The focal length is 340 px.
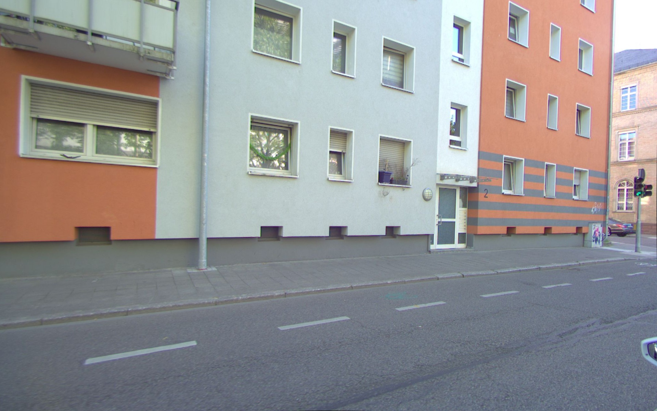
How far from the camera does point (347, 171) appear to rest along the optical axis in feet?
30.5

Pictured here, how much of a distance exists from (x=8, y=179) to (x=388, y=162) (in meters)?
8.61

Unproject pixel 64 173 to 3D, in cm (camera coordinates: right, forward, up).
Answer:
(-488, 616, 61)

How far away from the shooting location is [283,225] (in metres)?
8.31

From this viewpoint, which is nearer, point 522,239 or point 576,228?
point 522,239

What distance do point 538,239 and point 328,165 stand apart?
10.3 meters

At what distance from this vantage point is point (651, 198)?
2772cm

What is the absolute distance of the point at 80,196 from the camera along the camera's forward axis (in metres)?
6.29

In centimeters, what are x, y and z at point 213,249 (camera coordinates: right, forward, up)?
(-268, 768, -92)

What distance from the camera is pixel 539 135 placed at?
1370 cm

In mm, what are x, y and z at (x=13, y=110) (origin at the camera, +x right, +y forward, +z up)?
(-5462, 5793, 1610)

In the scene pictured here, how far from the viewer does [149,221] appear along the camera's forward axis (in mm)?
6866

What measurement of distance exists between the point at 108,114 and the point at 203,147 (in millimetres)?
1871

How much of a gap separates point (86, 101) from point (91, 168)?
4.26 ft

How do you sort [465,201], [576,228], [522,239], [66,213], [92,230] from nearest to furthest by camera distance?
[66,213] → [92,230] → [465,201] → [522,239] → [576,228]

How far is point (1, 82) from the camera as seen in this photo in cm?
572

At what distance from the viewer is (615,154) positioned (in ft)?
99.3

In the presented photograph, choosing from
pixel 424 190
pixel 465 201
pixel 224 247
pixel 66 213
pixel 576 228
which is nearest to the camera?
pixel 66 213

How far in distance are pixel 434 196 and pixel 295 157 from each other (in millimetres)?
5416

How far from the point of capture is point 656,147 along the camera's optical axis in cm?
2752

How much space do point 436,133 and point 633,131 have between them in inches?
1141

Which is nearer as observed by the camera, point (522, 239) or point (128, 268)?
point (128, 268)

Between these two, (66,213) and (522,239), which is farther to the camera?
(522,239)
